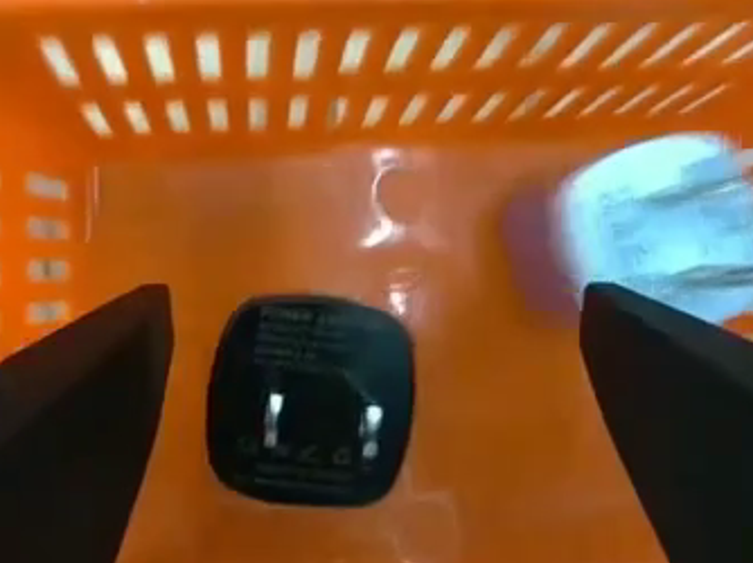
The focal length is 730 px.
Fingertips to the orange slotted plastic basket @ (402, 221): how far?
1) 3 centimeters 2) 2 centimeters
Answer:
1) 3 centimeters
